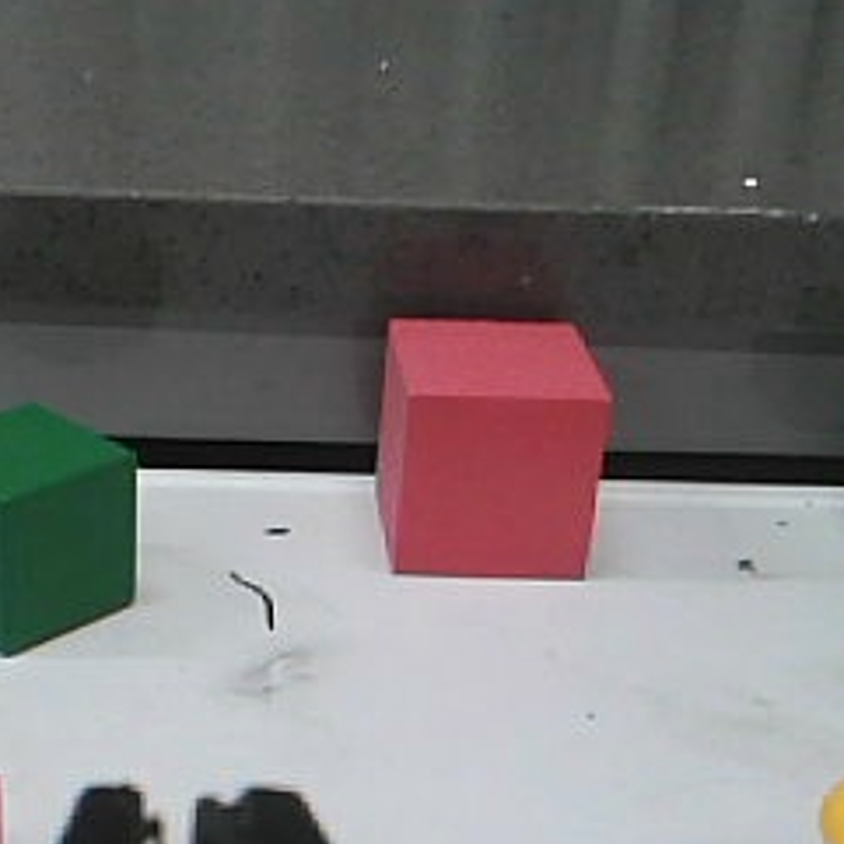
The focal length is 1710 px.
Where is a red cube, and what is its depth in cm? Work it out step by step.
Location: (499, 404)
Endpoints: (489, 576), (499, 324)
Apparent span = sqrt((499 - 489)^2 + (576 - 324)^2) = 252 px
Actual span: about 7.9 cm
Distance = focal length * actual span / apparent span = 1710 * 7.9 / 252 = 53.6 cm
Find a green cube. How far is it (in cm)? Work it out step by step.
Location: (15, 495)
Endpoints: (19, 407), (19, 649)
Apparent span = 649 - 407 = 242 px
Actual span: about 7.1 cm
Distance = focal length * actual span / apparent span = 1710 * 7.1 / 242 = 50.2 cm
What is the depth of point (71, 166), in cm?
57.0
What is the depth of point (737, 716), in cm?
46.1
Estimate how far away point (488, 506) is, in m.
0.511
